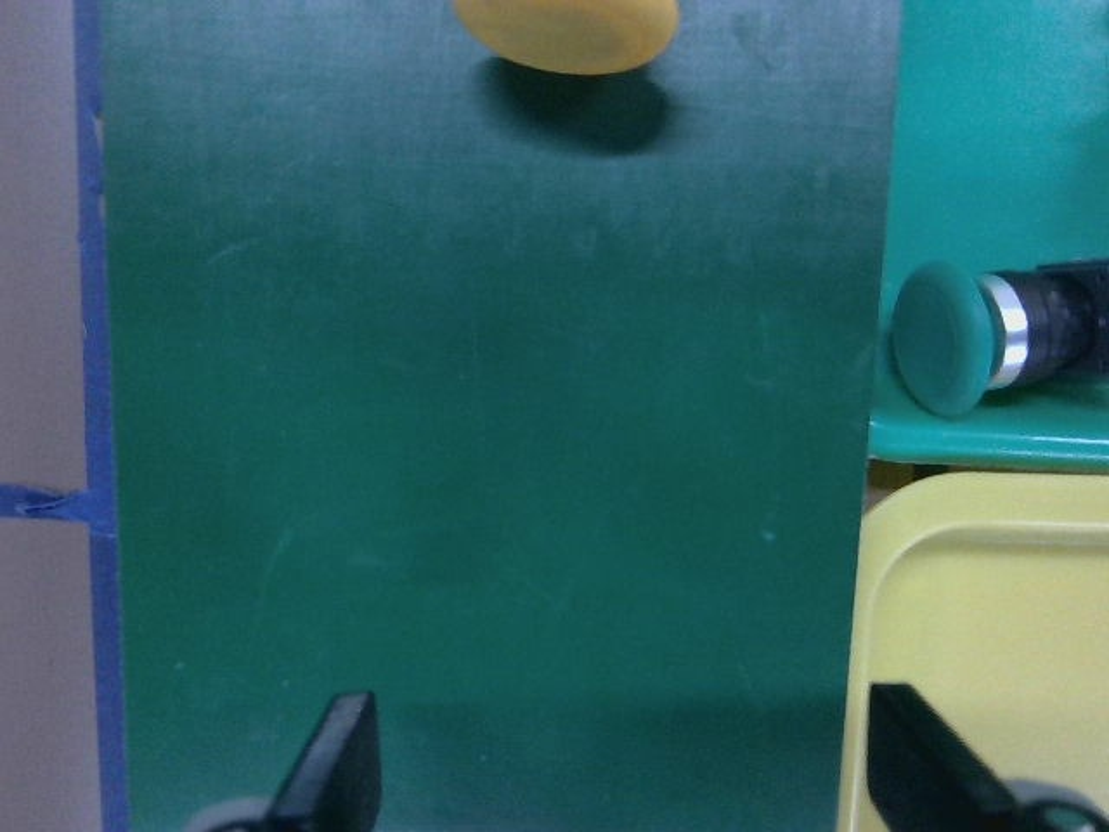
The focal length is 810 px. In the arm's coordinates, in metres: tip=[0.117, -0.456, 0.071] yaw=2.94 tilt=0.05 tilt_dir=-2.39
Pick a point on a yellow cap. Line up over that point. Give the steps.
Yellow cap: at (564, 33)
Where the gripper would land: (614, 693)
Offset right in the picture: about -0.009 m
Offset up in the picture: about 0.124 m
Picture right, in the arm's axes = (cos(yaw), sin(yaw)) = (cos(2.94), sin(2.94)) = (-0.980, 0.200)
Picture up, in the arm's axes = (-sin(yaw), cos(yaw)) = (-0.200, -0.980)
Move = offset right * picture right + offset up * picture up = -0.009 * (-0.980, 0.200) + 0.124 * (-0.200, -0.980) = (-0.016, -0.123) m
Target = tip + move = (0.117, -0.456) + (-0.016, -0.123) = (0.101, -0.579) m
Length of the move = sqrt((-0.016)^2 + (-0.123)^2) = 0.124 m
Already lined up (within 0.02 m)? 0.124 >= 0.02, so no
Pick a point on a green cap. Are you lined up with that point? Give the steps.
Green cap: at (943, 338)
Where the gripper would land: (614, 693)
Offset right in the picture: about 0.085 m
Offset up in the picture: about 0.073 m
Picture right, in the arm's axes = (cos(yaw), sin(yaw)) = (cos(2.94), sin(2.94)) = (-0.980, 0.200)
Picture up, in the arm's axes = (-sin(yaw), cos(yaw)) = (-0.200, -0.980)
Move = offset right * picture right + offset up * picture up = 0.085 * (-0.980, 0.200) + 0.073 * (-0.200, -0.980) = (-0.098, -0.055) m
Target = tip + move = (0.117, -0.456) + (-0.098, -0.055) = (0.019, -0.511) m
Length of the move = sqrt((-0.098)^2 + (-0.055)^2) = 0.112 m
Lined up (within 0.02 m)? 0.112 >= 0.02, so no
